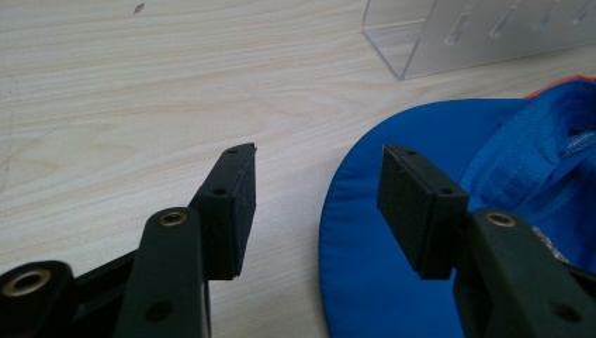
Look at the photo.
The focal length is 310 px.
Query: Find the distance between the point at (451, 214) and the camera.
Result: ~7.6 centimetres
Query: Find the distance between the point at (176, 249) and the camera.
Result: ~6.3 centimetres
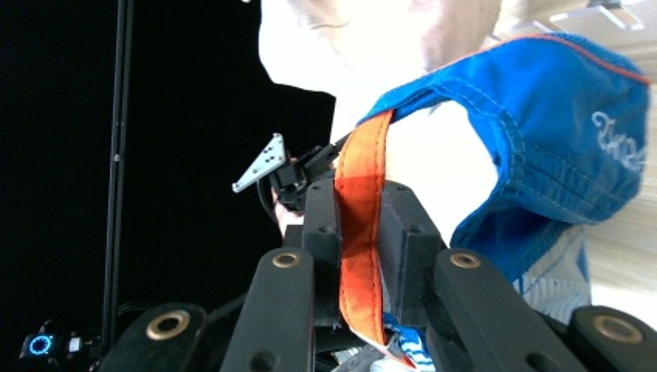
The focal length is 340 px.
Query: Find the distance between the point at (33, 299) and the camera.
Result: ~99.3 centimetres
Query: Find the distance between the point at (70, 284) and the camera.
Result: ~101.8 centimetres
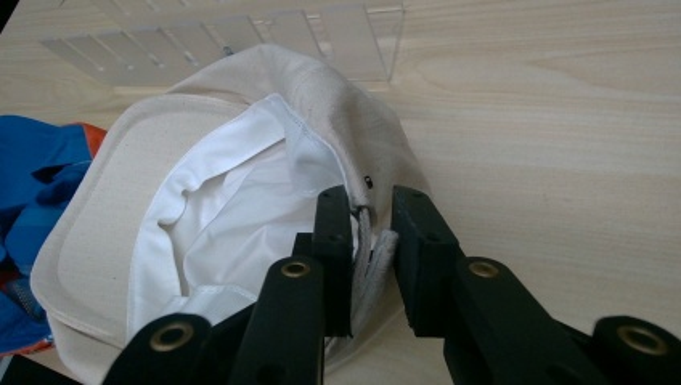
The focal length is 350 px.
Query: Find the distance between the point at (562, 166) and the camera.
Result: ~19.0 centimetres
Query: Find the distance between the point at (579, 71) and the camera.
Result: ~20.4 centimetres
